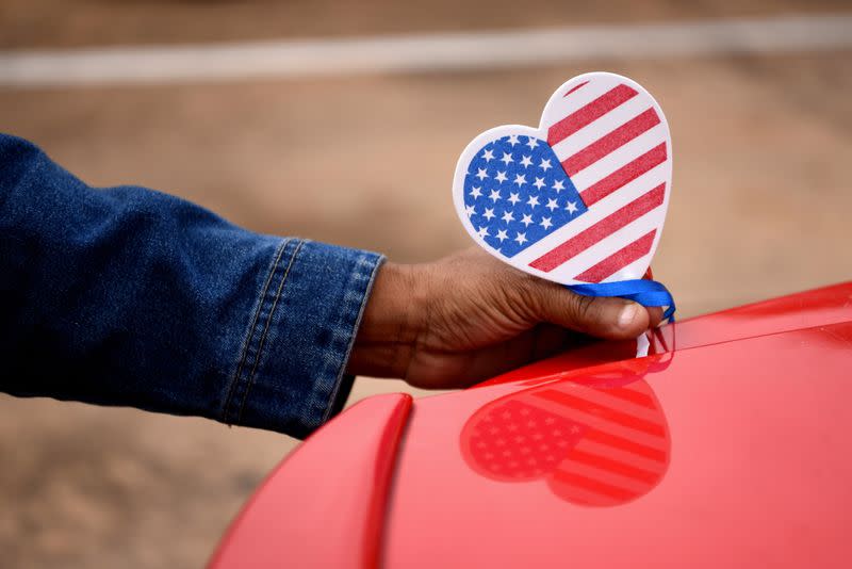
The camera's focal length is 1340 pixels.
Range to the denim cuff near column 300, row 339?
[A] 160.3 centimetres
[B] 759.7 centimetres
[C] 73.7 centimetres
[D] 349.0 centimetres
[C]
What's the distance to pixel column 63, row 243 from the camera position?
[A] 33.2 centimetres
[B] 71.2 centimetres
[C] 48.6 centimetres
[B]
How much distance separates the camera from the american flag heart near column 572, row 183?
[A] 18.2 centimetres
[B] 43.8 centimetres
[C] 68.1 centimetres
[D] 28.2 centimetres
[C]
